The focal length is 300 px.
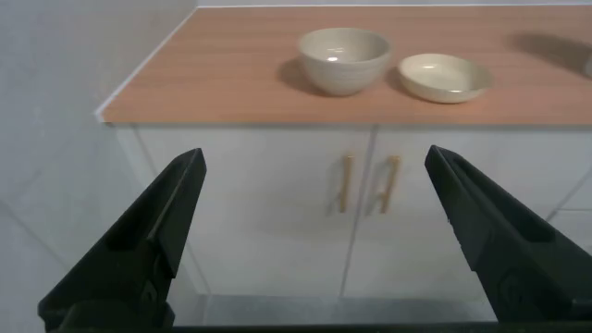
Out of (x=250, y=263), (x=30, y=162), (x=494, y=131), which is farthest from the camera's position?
(x=250, y=263)

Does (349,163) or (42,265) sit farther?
(349,163)

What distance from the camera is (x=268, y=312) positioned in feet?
3.12

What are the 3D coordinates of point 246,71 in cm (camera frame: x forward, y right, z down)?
(53.8, -8.7, -17.7)

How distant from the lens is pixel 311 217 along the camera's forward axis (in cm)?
59.4

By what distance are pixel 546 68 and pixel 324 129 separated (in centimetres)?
47.2

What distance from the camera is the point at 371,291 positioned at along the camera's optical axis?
819 millimetres

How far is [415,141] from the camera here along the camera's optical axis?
1.495 feet

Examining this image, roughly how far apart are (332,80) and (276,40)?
0.26m

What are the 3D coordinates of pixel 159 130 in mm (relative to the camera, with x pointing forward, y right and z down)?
(468, -210, -62)

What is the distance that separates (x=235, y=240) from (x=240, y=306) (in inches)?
16.09

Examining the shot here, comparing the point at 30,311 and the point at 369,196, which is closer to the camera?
the point at 30,311

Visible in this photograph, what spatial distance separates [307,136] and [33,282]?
379 mm

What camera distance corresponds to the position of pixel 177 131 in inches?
18.40

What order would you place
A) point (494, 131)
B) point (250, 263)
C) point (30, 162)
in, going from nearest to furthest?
point (30, 162), point (494, 131), point (250, 263)

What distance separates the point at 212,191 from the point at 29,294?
28.1 cm

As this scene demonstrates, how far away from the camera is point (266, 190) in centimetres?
54.4

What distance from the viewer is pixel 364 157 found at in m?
0.48

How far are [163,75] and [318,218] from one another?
0.38m

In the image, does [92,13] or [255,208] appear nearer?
[92,13]

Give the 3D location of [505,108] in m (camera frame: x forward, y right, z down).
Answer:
(0.450, 0.313, -0.094)

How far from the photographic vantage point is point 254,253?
27.24 inches

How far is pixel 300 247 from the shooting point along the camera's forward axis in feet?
2.19
